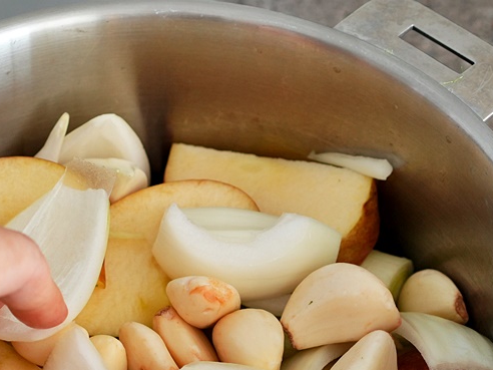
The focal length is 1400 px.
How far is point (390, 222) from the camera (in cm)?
49.4
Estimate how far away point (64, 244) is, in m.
0.436
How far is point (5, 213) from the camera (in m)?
0.459
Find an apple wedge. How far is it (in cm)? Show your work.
Position in the image: (292, 190)
Endpoints: (171, 149), (378, 220)
Apparent size = √((378 − 171)² + (220 − 149)²) = 219 px
True size ≈ 7.5 cm
Distance from the camera = focal length × true size / apparent size = 1400 × 7.5 / 219 = 47.9 cm
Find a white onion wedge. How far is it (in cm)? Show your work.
Position in the image: (248, 255)
Endpoints: (151, 249), (336, 255)
Apparent size = √((336 − 151)² + (255 − 249)²) = 185 px
True size ≈ 5.8 cm
Distance from the camera = focal length × true size / apparent size = 1400 × 5.8 / 185 = 43.9 cm
